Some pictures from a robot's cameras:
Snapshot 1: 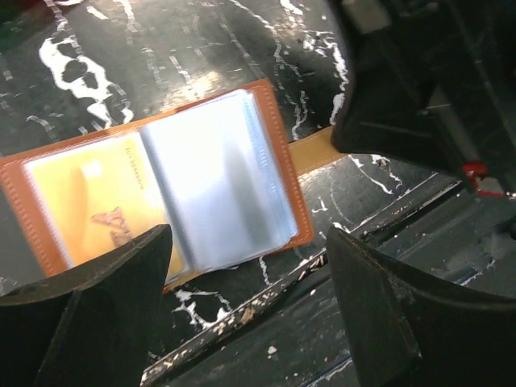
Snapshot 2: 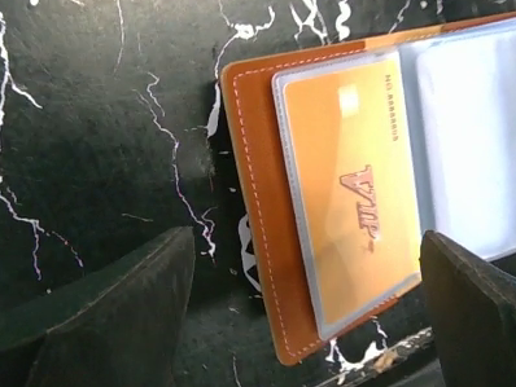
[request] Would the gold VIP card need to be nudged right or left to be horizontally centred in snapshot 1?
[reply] right
